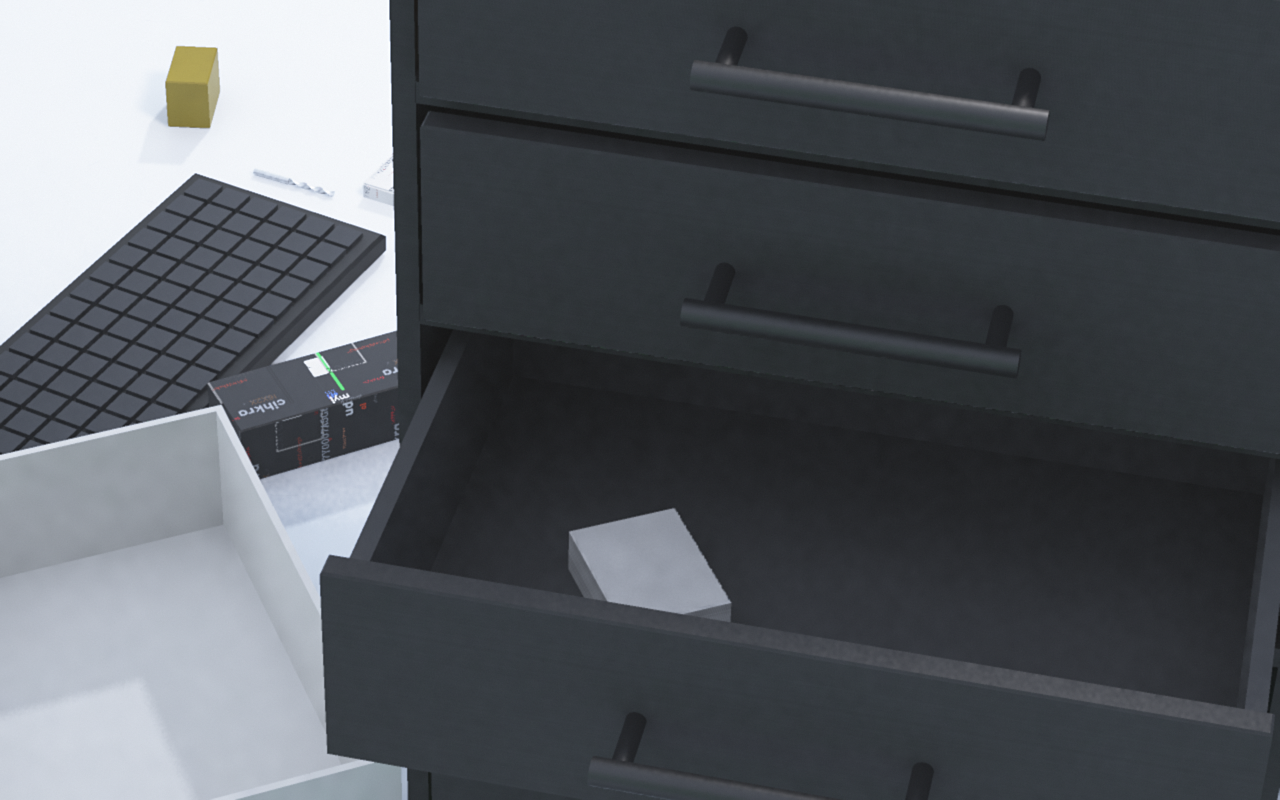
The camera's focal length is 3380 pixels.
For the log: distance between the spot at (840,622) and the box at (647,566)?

0.08 metres.

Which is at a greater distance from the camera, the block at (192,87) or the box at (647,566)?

The block.

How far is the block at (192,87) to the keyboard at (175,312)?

0.21 metres.

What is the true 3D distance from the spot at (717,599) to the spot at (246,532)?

0.42 metres.

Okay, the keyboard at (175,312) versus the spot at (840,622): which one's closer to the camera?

The spot at (840,622).

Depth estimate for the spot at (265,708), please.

1.64 metres.

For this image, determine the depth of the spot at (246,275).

1.90 metres.

